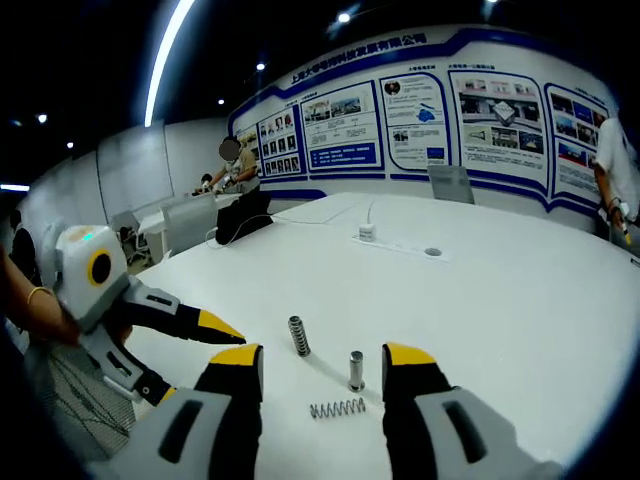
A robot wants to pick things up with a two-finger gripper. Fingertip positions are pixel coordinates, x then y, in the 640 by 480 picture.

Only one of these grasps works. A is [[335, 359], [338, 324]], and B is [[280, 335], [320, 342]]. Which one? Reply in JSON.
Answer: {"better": "B", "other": "misses"}

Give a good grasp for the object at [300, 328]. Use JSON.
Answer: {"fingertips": [[293, 355], [306, 323]]}

